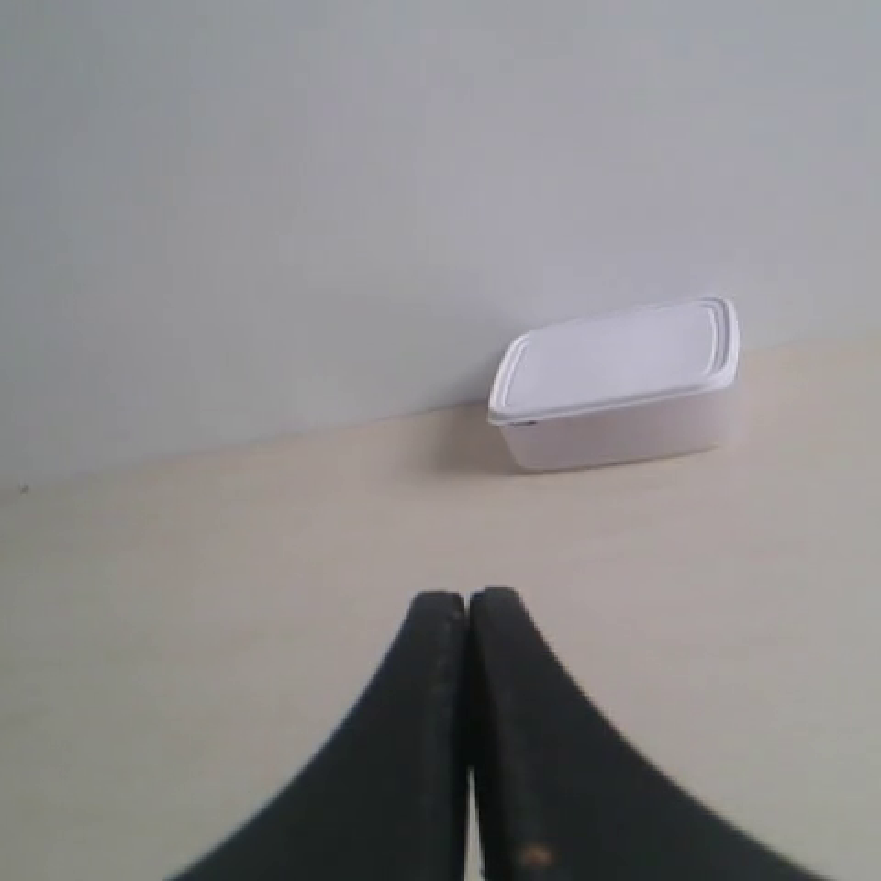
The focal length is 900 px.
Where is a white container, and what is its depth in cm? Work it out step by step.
Position in the image: (632, 384)
Opposite edges: (490, 402), (734, 371)
Size in pixels = √((734 - 490)² + (402 - 371)²) = 246 px
True size ≈ 18.4 cm
Depth = focal length × true size / size in pixels = 900 × 18.4 / 246 = 67.3 cm
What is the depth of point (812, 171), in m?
0.642
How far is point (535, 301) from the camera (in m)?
0.759
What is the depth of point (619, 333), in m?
0.724
